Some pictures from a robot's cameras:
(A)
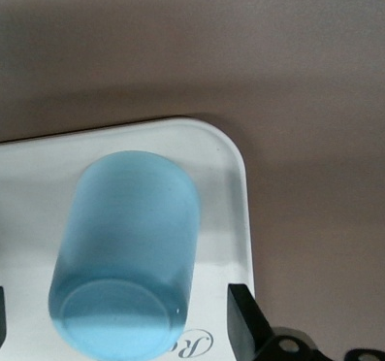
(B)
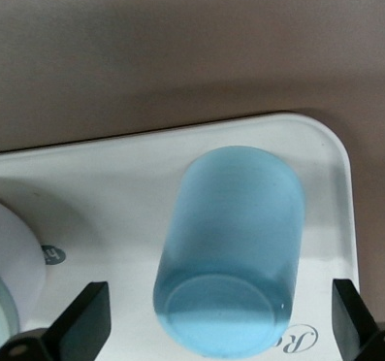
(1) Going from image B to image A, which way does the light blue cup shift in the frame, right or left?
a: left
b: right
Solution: a: left
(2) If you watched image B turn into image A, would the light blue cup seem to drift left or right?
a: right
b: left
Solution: b: left
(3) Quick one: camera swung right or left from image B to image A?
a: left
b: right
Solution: b: right
